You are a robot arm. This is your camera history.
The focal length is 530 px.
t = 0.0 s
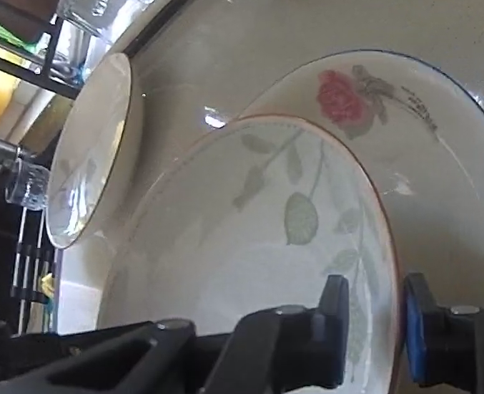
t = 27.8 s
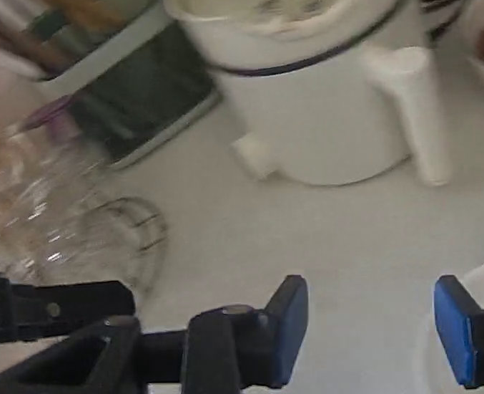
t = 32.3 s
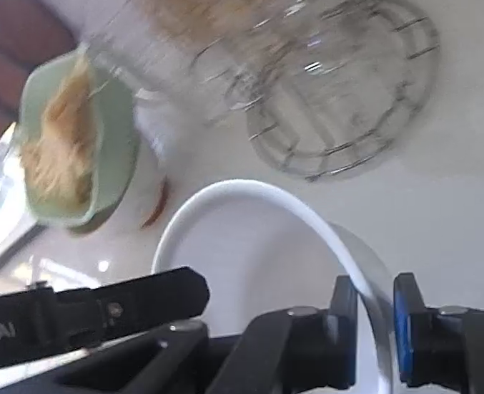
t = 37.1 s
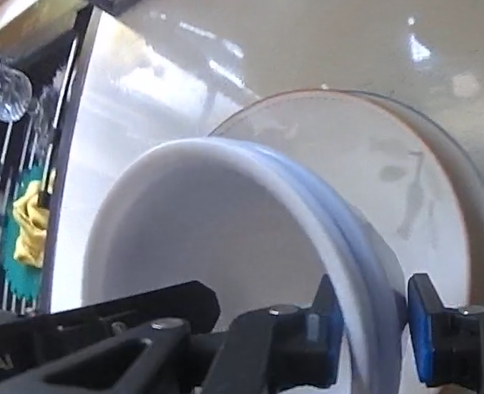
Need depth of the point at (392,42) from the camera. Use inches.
11.2
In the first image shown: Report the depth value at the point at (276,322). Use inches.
3.7
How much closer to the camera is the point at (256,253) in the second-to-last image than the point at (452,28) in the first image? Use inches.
1.2
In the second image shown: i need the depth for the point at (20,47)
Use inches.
18.1
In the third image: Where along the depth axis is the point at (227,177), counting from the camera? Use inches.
17.6
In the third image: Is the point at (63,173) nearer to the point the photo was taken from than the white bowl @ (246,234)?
Nope
